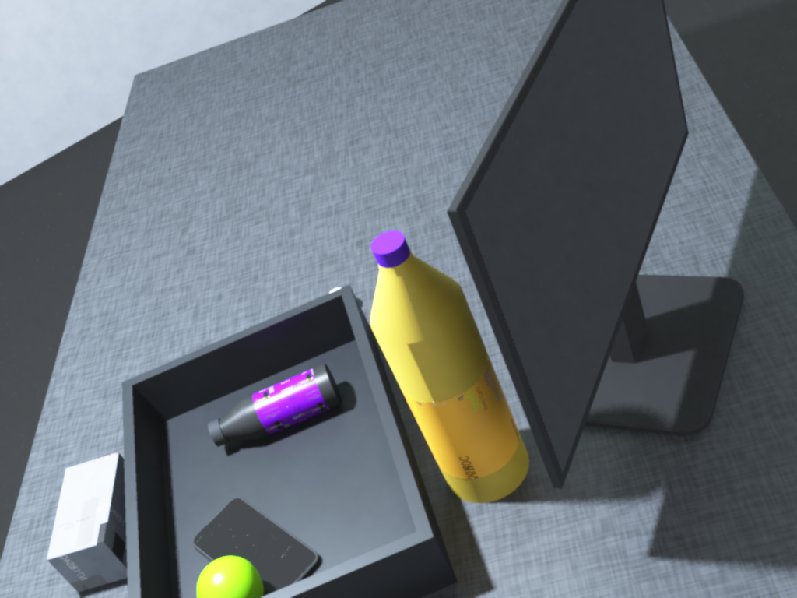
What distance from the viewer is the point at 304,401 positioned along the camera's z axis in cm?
118.3

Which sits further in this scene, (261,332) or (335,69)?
(335,69)

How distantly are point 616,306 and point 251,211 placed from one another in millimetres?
744

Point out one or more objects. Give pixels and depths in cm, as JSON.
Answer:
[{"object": "box", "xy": [91, 524], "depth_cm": 111.6}, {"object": "monitor", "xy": [589, 236], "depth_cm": 93.7}]

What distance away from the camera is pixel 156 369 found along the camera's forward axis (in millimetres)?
1259

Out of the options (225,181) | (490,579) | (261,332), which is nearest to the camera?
(490,579)

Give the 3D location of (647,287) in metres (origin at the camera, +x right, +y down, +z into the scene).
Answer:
(0.281, -0.013, 1.177)

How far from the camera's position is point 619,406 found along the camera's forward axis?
1066mm

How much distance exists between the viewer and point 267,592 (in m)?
1.040

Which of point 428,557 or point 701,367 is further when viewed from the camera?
point 701,367

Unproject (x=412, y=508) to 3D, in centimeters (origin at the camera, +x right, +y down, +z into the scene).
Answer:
(1.3, 19.5, 97.4)

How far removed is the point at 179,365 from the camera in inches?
49.28

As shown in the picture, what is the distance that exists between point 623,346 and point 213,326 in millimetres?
583

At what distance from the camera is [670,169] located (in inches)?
45.31

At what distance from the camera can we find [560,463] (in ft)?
2.942

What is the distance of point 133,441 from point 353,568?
35.5cm

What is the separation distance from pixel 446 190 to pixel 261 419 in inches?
18.08

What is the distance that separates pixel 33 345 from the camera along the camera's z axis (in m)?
2.937
